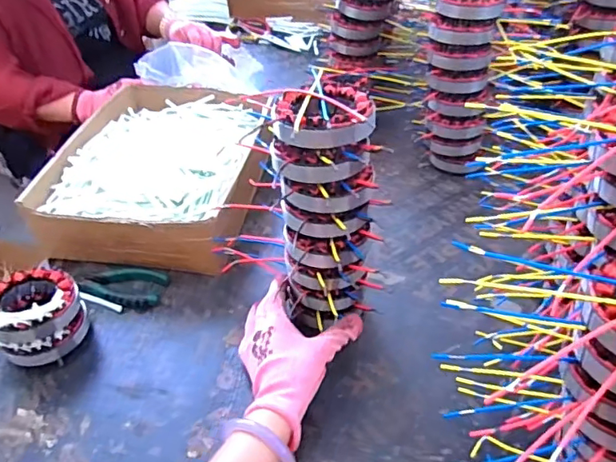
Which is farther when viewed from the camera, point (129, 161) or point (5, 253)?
point (5, 253)

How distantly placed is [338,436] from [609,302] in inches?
10.97

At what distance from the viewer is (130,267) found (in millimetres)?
676

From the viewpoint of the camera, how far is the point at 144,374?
1.838 feet

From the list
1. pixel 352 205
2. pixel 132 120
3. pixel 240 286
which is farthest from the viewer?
pixel 132 120

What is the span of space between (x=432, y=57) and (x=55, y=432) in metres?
0.63

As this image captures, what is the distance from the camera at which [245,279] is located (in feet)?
2.16

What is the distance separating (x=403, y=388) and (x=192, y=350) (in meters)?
0.23

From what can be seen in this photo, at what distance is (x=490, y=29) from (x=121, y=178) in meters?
0.52

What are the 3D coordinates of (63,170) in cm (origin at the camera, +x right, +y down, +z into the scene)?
(-30.4, -7.5, 68.6)

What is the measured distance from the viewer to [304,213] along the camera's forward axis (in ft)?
1.63

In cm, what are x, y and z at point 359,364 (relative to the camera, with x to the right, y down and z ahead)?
(5.4, 14.0, 55.8)

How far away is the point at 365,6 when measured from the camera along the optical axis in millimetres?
856

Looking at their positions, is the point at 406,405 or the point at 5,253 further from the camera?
the point at 5,253

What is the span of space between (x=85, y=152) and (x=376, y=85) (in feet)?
1.47

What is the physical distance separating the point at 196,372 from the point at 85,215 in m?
0.24

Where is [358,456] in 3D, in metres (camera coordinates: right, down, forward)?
(0.046, 0.206, 0.489)

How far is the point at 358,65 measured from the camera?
2.944 feet

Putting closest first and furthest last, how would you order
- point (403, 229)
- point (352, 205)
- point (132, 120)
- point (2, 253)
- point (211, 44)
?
point (352, 205)
point (403, 229)
point (132, 120)
point (211, 44)
point (2, 253)

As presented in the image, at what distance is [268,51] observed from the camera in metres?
1.12

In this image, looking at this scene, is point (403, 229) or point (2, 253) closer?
point (403, 229)

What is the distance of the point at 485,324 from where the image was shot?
590 millimetres

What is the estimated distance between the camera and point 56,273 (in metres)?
0.60
